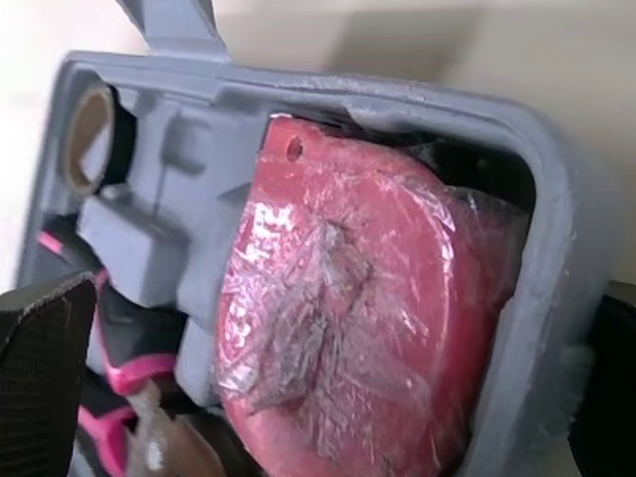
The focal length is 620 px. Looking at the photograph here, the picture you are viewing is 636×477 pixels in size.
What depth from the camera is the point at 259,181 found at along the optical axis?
0.371ft

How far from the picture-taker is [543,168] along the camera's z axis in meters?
0.073

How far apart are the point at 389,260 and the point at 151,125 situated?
0.401 feet

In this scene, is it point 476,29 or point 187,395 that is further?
point 187,395

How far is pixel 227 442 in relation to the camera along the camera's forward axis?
0.413 feet

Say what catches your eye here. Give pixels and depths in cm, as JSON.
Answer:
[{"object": "tape measure", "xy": [356, 319], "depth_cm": 9.0}]

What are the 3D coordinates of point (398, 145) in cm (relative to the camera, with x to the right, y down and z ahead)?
(1.3, -1.5, 10.0)

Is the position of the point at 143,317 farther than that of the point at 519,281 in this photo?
Yes

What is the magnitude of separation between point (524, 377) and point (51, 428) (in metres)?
0.058

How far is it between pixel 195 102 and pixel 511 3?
3.31 inches

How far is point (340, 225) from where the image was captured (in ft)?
0.314

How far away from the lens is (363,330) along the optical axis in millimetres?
88

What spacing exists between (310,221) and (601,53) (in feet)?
0.172

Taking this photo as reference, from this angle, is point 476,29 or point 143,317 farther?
point 143,317

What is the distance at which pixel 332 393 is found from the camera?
9.1 centimetres

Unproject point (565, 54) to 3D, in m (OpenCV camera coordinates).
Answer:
(0.040, -0.030, 0.105)

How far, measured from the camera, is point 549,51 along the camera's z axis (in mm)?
107

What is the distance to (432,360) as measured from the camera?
3.07 inches
